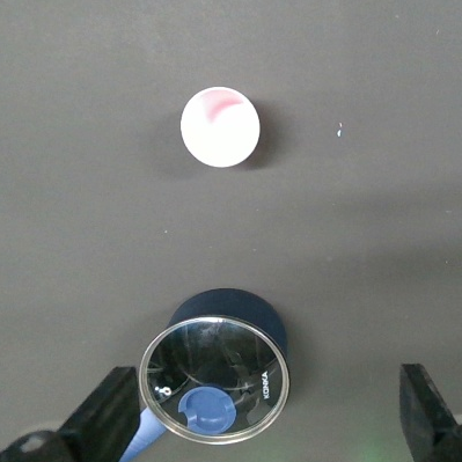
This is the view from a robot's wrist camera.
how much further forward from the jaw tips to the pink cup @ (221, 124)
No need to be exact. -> I'd say 12 in.
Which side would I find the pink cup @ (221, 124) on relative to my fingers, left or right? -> Confirmed: left.
